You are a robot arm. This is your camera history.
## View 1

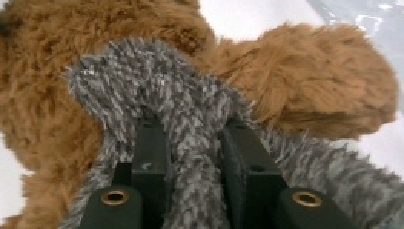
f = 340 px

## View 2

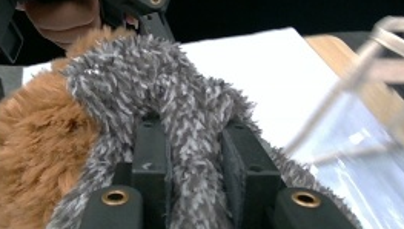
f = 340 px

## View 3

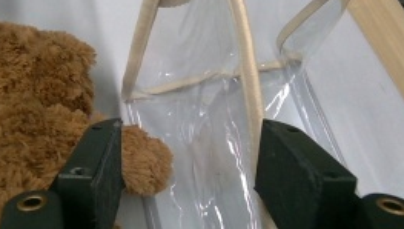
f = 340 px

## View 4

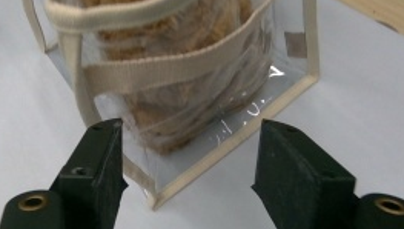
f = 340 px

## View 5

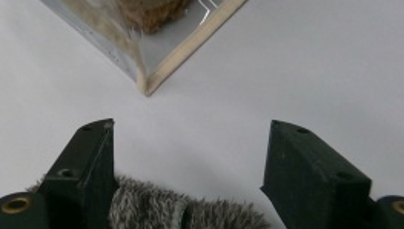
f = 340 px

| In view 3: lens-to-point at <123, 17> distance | 39 centimeters. |
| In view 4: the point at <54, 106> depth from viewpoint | 35 centimeters. |
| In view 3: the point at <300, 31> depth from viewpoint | 40 centimeters. |
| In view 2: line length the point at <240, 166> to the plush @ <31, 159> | 9 centimeters. |
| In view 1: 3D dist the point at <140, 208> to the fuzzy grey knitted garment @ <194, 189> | 2 centimeters. |
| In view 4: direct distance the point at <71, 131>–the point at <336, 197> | 30 centimeters. |
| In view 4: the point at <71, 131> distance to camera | 33 centimeters. |
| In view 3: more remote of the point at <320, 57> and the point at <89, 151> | The point at <320, 57>. |
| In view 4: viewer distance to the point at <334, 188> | 7 centimeters. |
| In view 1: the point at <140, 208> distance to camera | 6 centimeters. |
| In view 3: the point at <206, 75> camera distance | 37 centimeters. |
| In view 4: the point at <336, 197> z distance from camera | 7 centimeters. |
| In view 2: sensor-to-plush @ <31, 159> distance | 13 centimeters. |
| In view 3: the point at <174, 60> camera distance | 37 centimeters. |
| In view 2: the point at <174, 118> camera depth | 10 centimeters. |
